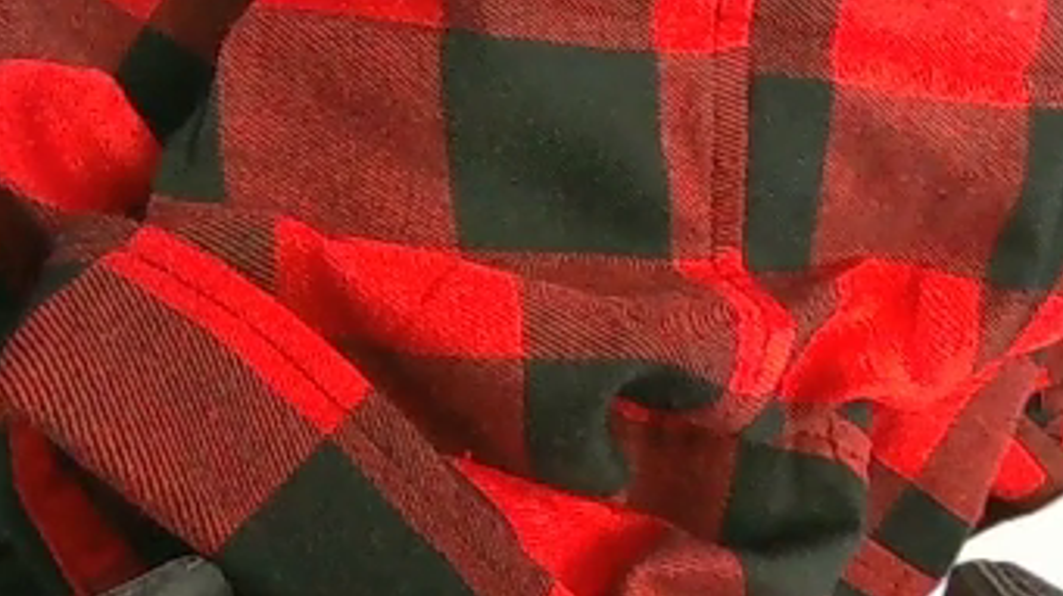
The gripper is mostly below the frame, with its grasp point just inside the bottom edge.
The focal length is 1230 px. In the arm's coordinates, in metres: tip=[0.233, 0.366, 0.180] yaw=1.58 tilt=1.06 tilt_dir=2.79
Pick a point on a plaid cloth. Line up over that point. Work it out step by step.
Plaid cloth: pixel (547, 216)
Going straight down, the gripper lands at: (507, 572)
Gap right in the picture ≈ 0.026 m
Gap up in the picture ≈ 0.060 m
Picture right, in the arm's axes = (cos(yaw), sin(yaw)) = (cos(1.58), sin(1.58)) = (-0.009, 1.000)
Picture up, in the arm's axes = (-sin(yaw), cos(yaw)) = (-1.000, -0.009)
Move = gap right · picture right + gap up · picture up = 0.026 · (-0.009, 1.000) + 0.060 · (-1.000, -0.009) = (-0.060, 0.025) m
Target = tip + move = (0.233, 0.366) + (-0.060, 0.025) = (0.173, 0.391) m
Distance to move = √((-0.060)² + 0.025²) = 0.065 m
Lined up to begin with (within 0.02 m)? 0.065 ≥ 0.02, so no
